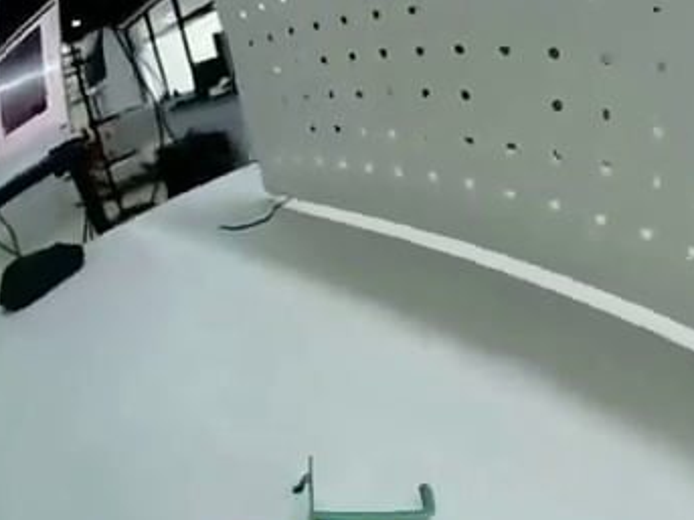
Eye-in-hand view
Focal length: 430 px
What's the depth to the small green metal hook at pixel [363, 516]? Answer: 12.4 cm
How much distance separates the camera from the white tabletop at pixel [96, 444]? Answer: 16.3 cm
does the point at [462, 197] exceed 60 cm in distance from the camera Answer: no
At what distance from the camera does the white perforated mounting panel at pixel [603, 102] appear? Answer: 16.1 cm
